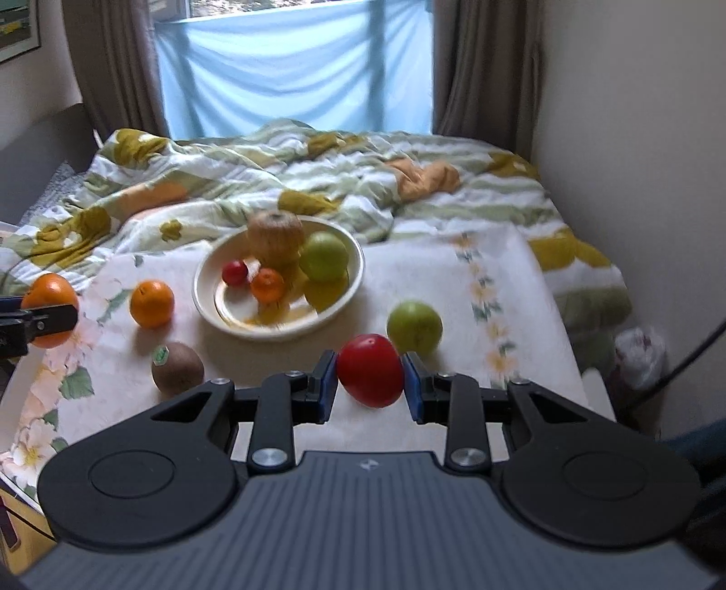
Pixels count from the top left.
camera-nearest of the spot at (225, 244) and the spot at (154, 111) = spot at (225, 244)
proximity winner the spot at (475, 167) vs the spot at (567, 503) = spot at (567, 503)
viewer distance to the spot at (342, 118) (metres) = 1.457
spatial distance the spot at (342, 118) to the spot at (475, 167) (metres) = 0.760
the spot at (575, 253) distance from lens (metres) = 0.558
the spot at (546, 181) observed depth (metres) = 1.154
true distance the spot at (575, 253) to the spot at (225, 244) (metres) = 0.600
